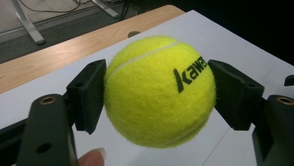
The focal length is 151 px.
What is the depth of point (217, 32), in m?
0.461
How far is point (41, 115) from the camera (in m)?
0.064
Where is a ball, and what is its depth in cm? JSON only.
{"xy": [159, 91], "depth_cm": 7.6}
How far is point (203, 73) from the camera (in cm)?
8.7
